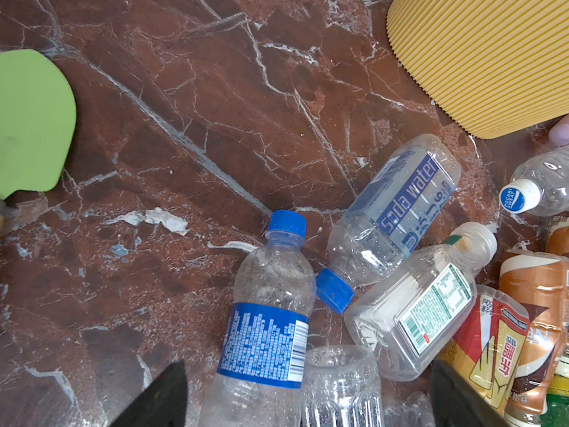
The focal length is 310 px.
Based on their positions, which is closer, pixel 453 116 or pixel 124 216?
pixel 124 216

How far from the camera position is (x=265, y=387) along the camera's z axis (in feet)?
0.62

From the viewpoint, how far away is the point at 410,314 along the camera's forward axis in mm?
220

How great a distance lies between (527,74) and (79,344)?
40.2 centimetres

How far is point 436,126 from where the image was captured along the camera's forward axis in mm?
336

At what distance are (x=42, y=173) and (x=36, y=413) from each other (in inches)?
5.64

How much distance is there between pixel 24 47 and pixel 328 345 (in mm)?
318

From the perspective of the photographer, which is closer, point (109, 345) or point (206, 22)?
point (109, 345)

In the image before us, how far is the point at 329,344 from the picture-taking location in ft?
0.89

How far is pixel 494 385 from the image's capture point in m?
0.24

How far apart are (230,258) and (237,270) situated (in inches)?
0.40

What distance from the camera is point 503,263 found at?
0.31 metres

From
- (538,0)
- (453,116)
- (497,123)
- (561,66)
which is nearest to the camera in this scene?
(538,0)

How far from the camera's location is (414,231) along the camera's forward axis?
9.59 inches

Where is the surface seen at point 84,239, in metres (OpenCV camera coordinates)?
(-0.140, 0.017, 0.232)

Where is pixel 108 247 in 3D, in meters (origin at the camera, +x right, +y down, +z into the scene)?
(-0.126, 0.022, 0.236)

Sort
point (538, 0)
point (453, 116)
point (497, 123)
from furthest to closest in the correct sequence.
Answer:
point (453, 116) → point (497, 123) → point (538, 0)

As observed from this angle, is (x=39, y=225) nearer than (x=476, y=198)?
Yes

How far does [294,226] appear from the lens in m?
0.24

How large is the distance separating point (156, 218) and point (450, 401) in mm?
223

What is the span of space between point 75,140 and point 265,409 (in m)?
0.22

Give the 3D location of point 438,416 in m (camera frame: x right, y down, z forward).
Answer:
(0.044, 0.054, 0.087)

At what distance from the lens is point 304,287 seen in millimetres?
217
